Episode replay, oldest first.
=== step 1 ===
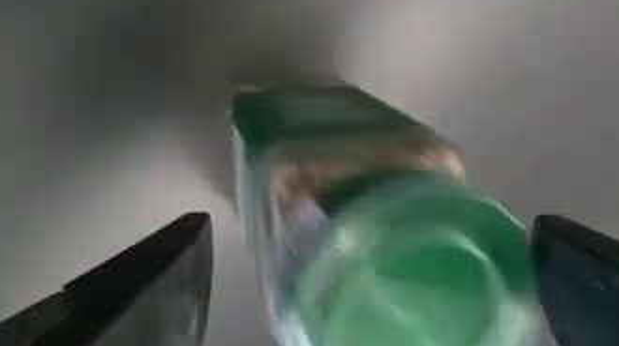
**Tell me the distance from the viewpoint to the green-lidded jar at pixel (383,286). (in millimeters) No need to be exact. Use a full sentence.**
In camera coordinates, the green-lidded jar at pixel (383,286) has a depth of 98 millimeters.

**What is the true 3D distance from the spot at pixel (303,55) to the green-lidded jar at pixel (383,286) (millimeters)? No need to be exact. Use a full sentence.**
In the real scene, the spot at pixel (303,55) and the green-lidded jar at pixel (383,286) are separated by 112 millimeters, point to point.

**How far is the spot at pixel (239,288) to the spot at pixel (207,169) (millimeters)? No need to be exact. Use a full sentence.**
The actual distance between the spot at pixel (239,288) and the spot at pixel (207,169) is close to 44 millimeters.

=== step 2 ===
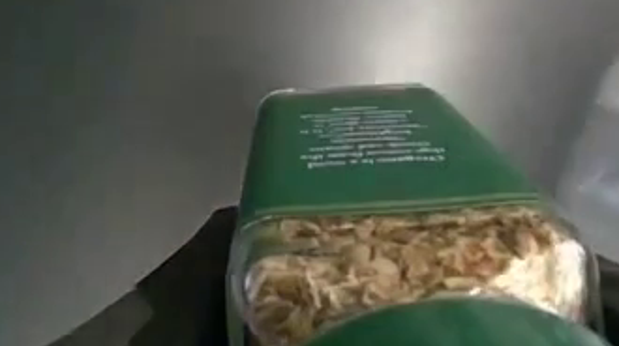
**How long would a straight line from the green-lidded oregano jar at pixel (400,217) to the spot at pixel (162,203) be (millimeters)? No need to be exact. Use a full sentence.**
The actual distance between the green-lidded oregano jar at pixel (400,217) and the spot at pixel (162,203) is close to 195 millimeters.

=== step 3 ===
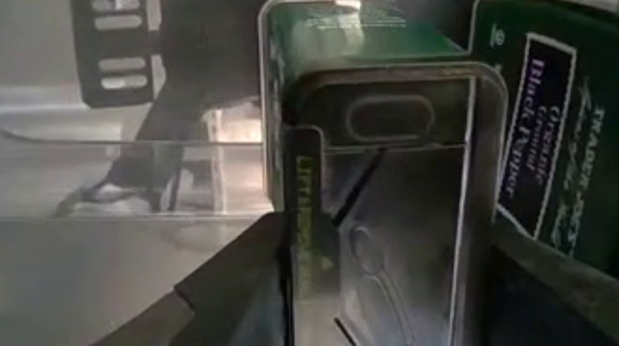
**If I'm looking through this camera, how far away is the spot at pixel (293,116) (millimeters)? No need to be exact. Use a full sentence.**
The spot at pixel (293,116) sits 78 millimeters from the camera.

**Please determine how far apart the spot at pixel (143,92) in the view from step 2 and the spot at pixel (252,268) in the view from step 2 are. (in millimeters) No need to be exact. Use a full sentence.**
From the spot at pixel (143,92) in the view from step 2 to the spot at pixel (252,268) in the view from step 2 it is 190 millimeters.

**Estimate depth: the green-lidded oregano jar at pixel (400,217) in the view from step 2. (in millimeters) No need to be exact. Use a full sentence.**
The depth of the green-lidded oregano jar at pixel (400,217) in the view from step 2 is 69 millimeters.

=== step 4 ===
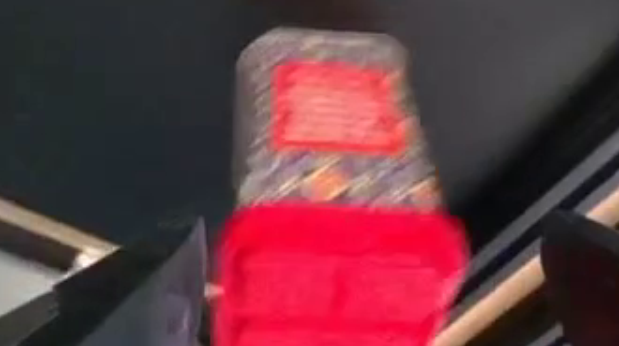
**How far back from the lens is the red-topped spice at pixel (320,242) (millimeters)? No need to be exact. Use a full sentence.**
Seen from the camera, the red-topped spice at pixel (320,242) lies at a depth of 121 millimeters.

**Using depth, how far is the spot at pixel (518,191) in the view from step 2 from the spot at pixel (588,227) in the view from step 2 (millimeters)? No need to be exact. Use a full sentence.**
The estimated distance from the spot at pixel (588,227) in the view from step 2 to the spot at pixel (518,191) in the view from step 2 is 219 millimeters.

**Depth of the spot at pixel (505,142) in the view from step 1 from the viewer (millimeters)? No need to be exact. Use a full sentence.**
The distance between the lens and the spot at pixel (505,142) in the view from step 1 is 219 millimeters.

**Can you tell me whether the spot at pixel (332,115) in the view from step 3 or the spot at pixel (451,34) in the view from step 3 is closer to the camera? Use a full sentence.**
Of the spot at pixel (332,115) in the view from step 3 and the spot at pixel (451,34) in the view from step 3, the camera is closer to the spot at pixel (332,115) in the view from step 3.

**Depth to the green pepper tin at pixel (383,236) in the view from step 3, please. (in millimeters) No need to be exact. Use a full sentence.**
The z-distance from the camera to the green pepper tin at pixel (383,236) in the view from step 3 is 84 millimeters.

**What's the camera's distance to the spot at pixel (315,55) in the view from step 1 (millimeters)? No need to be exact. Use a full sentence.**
The spot at pixel (315,55) in the view from step 1 lies at roughly 195 millimeters from the camera.

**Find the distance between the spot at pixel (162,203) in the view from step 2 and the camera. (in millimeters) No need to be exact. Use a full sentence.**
In camera coordinates, the spot at pixel (162,203) in the view from step 2 has a depth of 251 millimeters.

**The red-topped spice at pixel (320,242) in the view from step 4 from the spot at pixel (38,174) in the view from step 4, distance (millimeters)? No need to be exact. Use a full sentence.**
The spot at pixel (38,174) in the view from step 4 lies at a distance from the red-topped spice at pixel (320,242) in the view from step 4 of about 132 millimeters.

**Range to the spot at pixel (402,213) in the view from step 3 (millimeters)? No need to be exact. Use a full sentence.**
The camera is separated from the spot at pixel (402,213) in the view from step 3 by 83 millimeters.

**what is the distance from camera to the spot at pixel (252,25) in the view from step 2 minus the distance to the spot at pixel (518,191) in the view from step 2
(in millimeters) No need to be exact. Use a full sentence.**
The depth gap between the spot at pixel (518,191) in the view from step 2 and the farther spot at pixel (252,25) in the view from step 2 is 167 millimeters.

